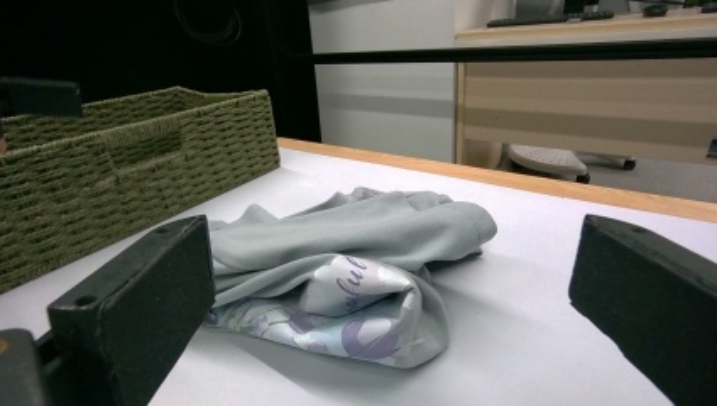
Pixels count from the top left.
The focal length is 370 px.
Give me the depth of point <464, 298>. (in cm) 27.7 centimeters.
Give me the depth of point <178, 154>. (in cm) 45.0 centimeters.
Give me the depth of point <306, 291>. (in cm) 22.3 centimeters.
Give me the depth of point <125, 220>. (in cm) 41.7 centimeters.
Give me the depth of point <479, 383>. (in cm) 21.1 centimeters.
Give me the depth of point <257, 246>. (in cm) 24.7 centimeters.
